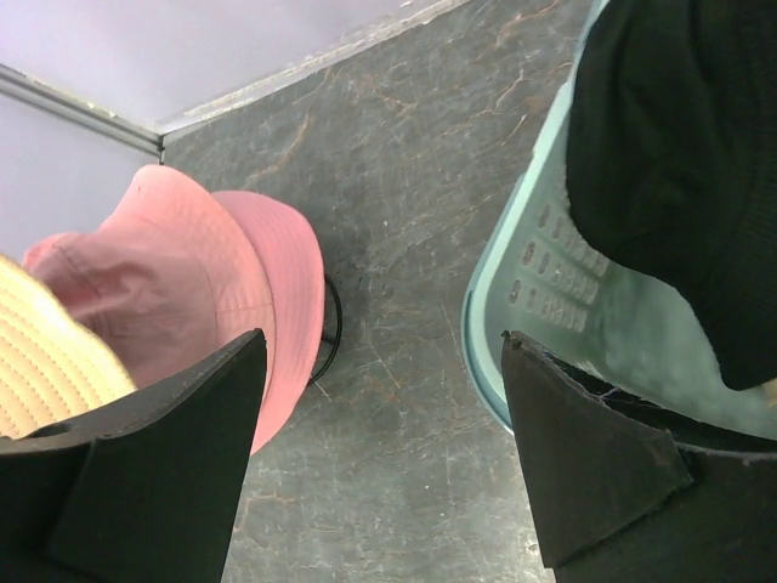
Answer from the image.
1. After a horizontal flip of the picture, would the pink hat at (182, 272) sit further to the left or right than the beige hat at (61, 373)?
left
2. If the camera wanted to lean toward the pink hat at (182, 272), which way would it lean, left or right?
left
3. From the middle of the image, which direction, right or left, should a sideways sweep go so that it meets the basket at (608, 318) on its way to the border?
right
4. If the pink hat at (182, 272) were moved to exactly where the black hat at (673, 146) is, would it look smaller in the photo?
no
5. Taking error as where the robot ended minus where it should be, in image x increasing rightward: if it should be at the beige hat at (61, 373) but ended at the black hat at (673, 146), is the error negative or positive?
positive
